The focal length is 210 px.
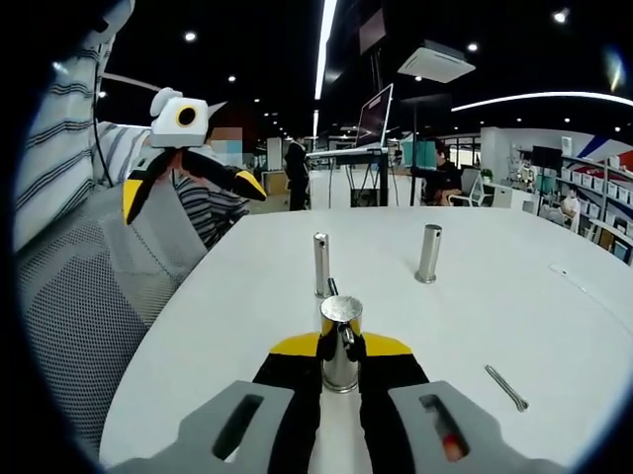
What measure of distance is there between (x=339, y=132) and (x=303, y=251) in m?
5.233

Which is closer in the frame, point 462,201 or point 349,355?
point 349,355

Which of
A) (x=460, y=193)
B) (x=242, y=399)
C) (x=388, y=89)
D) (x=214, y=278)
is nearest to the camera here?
(x=242, y=399)

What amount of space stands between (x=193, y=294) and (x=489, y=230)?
1.920 ft

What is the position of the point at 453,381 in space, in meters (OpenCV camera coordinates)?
(0.083, 0.095, 0.100)

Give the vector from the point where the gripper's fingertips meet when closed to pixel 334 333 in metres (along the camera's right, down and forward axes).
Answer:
(-0.002, -0.018, -0.033)

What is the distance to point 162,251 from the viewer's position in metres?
0.237

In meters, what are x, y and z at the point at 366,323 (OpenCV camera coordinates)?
(0.031, 0.070, 0.168)

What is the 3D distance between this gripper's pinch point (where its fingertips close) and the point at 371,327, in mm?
49

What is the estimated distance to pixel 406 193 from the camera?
2.003 meters

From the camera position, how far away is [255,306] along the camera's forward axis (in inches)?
7.50

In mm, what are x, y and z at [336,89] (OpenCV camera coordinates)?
(129, -3132, 3467)

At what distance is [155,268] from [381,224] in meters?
0.423

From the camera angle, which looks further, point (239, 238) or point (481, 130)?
point (481, 130)

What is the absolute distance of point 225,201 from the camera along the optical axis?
0.733 m

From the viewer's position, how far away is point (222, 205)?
72.1 cm

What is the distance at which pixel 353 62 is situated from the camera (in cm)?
249.8

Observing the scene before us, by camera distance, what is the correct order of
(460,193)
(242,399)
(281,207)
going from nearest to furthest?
1. (242,399)
2. (460,193)
3. (281,207)

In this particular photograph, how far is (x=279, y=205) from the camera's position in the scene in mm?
4145

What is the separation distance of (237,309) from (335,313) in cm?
13.4

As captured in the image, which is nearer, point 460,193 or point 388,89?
point 388,89

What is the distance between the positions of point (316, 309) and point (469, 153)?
6.325 meters

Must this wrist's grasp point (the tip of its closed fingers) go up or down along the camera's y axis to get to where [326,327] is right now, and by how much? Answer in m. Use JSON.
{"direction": "up", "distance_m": 0.021}

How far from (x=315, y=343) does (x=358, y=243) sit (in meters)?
0.255

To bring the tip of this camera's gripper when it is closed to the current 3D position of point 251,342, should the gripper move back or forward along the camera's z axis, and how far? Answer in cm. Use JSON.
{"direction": "forward", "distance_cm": 2.0}

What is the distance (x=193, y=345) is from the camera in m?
0.132

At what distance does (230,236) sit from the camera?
1.279 ft
